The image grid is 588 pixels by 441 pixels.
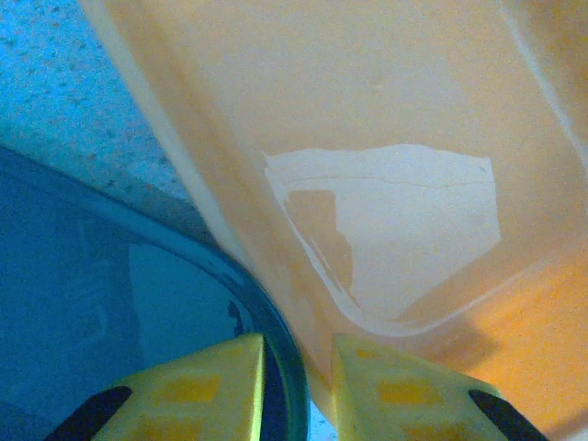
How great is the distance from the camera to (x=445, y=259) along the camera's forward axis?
151mm

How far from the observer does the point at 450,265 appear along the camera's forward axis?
0.15 metres

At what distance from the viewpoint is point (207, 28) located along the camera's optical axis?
0.479ft

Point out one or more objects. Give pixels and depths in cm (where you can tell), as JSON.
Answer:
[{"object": "orange-yellow tray", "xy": [367, 110], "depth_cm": 15.1}, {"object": "dark teal tray", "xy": [102, 302]}]

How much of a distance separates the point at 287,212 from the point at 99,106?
0.298ft

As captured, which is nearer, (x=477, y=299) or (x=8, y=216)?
(x=8, y=216)

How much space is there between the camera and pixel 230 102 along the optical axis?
146mm

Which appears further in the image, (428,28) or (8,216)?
(428,28)

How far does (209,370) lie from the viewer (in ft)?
0.23

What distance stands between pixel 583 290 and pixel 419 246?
2.95 inches

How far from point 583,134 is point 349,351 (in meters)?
0.15

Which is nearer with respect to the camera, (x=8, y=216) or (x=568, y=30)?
(x=8, y=216)

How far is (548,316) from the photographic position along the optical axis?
5.98 inches

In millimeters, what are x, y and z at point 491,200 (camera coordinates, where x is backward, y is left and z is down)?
(-153, -85, -8)

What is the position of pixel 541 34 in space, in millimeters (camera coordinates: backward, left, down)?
(-156, -109, -82)

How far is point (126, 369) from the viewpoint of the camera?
4.93 inches

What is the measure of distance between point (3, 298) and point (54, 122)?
0.238ft

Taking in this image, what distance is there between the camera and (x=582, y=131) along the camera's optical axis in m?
0.15
